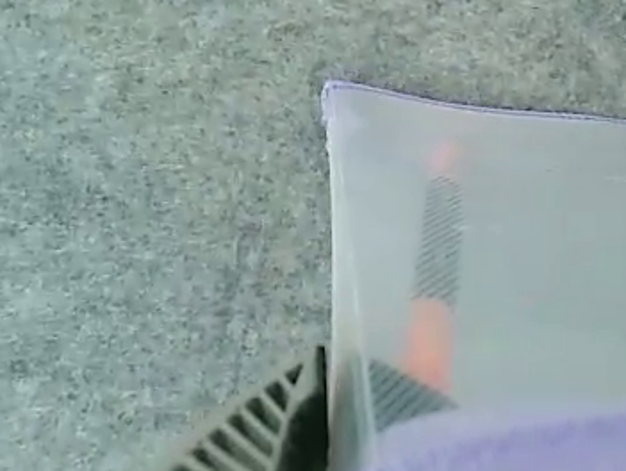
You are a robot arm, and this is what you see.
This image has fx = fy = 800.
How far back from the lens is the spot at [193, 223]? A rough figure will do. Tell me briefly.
The spot at [193, 223] sits about 29cm away.
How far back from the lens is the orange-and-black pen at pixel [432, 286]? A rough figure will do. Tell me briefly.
The orange-and-black pen at pixel [432, 286] sits about 24cm away.
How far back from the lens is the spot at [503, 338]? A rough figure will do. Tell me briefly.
The spot at [503, 338] sits about 23cm away.
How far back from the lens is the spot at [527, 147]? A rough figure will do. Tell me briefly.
The spot at [527, 147] sits about 27cm away.
